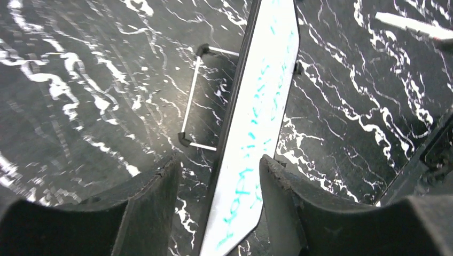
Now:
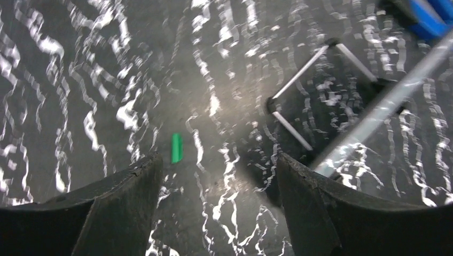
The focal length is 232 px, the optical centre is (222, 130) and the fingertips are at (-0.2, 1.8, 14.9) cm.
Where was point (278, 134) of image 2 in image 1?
[206, 159]
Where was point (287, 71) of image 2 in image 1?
[178, 100]
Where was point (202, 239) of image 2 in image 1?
out of view
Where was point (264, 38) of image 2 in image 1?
[139, 85]
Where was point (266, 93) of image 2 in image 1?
[173, 131]
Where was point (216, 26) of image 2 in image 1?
[89, 103]
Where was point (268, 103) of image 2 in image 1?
[180, 139]
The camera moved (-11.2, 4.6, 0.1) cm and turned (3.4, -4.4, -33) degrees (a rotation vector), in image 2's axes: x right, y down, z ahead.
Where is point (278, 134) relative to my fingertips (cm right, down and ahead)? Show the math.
In image 1: (206, 159)
Lens distortion: small
Without the rotation = (206, 159) rotated by (-3.4, 4.4, 33) degrees = (206, 164)
Shift in x = 206 - 278 = -72 px
Pixels from centre = 206 - 222 = -16 px
Depth = (focal length * move right - pixels from centre * move ahead) / shift = (232 * (-11.2) - (-16) * 0.1) / (-72) = (-2598.4 - (-1.6)) / (-72) = -2596.8 / (-72) = 36.1 cm
Right of the camera = (x - centre x) * depth / focal length = (278 - 222) * 36.1 / 232 = 8.7 cm
Down from the camera = (y - centre y) * depth / focal length = (134 - 130) * 36.1 / 232 = 0.6 cm
Offset = (right, down, depth) - fingertips = (8.7, 0.6, 36.1) - (-0.2, 1.8, 14.9) = (8.9, -1.2, 21.2) cm
Would closing now pinch that exact spot? no
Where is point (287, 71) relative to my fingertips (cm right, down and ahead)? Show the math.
In image 1: (178, 100)
Lens distortion: small
Without the rotation = (178, 100) rotated by (-3.4, 4.4, 33) degrees = (215, 100)
Shift in x = 215 - 287 = -72 px
Pixels from centre = 215 - 222 = -7 px
Depth = (focal length * move right - pixels from centre * move ahead) / shift = (232 * (-11.2) - (-7) * 0.1) / (-72) = (-2598.4 - (-0.7)) / (-72) = -2597.7 / (-72) = 36.1 cm
Right of the camera = (x - centre x) * depth / focal length = (287 - 222) * 36.1 / 232 = 10.1 cm
Down from the camera = (y - centre y) * depth / focal length = (71 - 130) * 36.1 / 232 = -9.2 cm
Offset = (right, down, depth) - fingertips = (10.1, -9.2, 36.1) - (-0.2, 1.8, 14.9) = (10.3, -11.0, 21.2) cm
Would closing now pinch that exact spot? no
